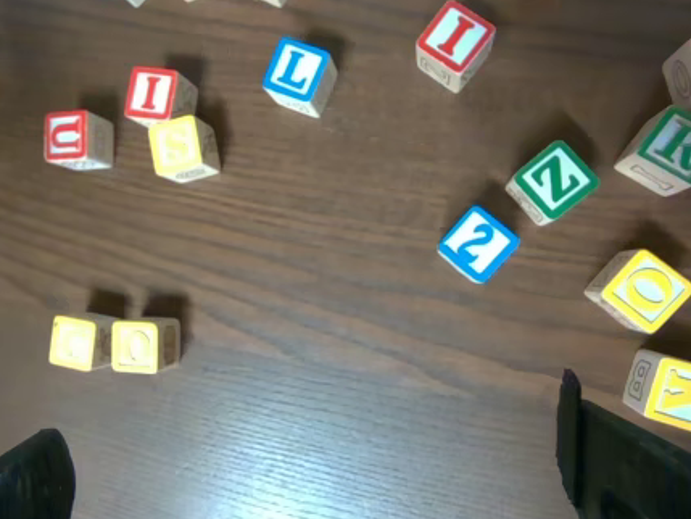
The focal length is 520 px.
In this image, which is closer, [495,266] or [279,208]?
[495,266]

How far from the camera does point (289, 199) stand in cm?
31.8

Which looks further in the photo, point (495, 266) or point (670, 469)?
point (495, 266)

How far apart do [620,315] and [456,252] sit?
0.278ft

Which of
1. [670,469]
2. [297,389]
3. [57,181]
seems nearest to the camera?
[670,469]

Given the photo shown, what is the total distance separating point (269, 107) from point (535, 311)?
196mm

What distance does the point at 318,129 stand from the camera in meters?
0.32

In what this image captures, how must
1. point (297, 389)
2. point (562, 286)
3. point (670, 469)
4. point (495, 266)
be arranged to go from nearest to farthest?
point (670, 469) → point (495, 266) → point (562, 286) → point (297, 389)

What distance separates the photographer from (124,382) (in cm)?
33.1

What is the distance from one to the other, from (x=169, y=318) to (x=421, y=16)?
23.8 centimetres

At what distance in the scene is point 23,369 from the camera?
1.127 ft

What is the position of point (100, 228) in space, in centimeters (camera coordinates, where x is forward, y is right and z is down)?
(33.7, -16.4, -2.1)

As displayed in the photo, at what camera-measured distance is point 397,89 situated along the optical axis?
31.1 cm

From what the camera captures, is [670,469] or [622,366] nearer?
[670,469]

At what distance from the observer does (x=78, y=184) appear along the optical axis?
0.34 metres

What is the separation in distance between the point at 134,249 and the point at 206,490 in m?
0.16

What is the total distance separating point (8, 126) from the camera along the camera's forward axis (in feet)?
1.15

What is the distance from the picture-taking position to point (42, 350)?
0.34 metres

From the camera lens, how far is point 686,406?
25.5cm

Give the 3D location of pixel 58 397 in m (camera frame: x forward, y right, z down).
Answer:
(0.339, -0.196, 0.094)

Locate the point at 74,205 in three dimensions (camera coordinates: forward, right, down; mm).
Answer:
(341, -185, -37)

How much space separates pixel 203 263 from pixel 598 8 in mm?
266
